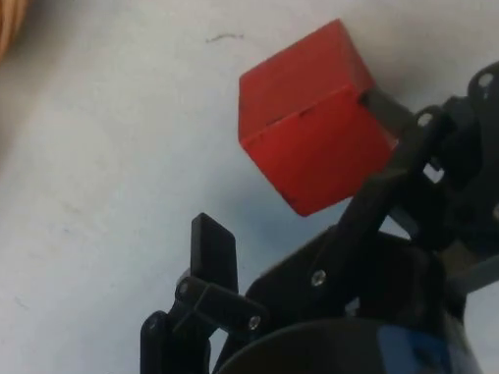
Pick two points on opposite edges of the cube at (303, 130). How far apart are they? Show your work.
True size: about 4.6 cm
Endpoints: (253, 160), (360, 97)
Apparent size = sqrt((360 - 253)^2 + (160 - 97)^2) = 124 px
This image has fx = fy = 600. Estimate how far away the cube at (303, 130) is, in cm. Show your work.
Distance = focal length * true size / apparent size = 600 * 4.6 / 124 = 22.3 cm
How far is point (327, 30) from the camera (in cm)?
24.1
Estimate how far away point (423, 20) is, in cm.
24.4
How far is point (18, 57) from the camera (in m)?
0.262
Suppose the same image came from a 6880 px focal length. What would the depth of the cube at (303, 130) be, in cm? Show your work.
Distance = focal length * true size / apparent size = 6880 * 4.6 / 124 = 255.2 cm
